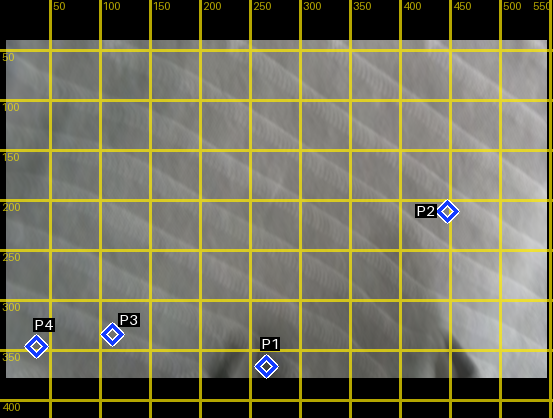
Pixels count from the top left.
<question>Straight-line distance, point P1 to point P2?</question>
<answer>approximately 0.062 m</answer>
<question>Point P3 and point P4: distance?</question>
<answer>approximately 0.017 m</answer>
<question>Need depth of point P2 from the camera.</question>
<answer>approximately 0.096 m</answer>
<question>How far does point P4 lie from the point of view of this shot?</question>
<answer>approximately 0.105 m</answer>
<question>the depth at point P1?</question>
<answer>approximately 0.106 m</answer>
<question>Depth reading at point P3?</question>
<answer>approximately 0.105 m</answer>
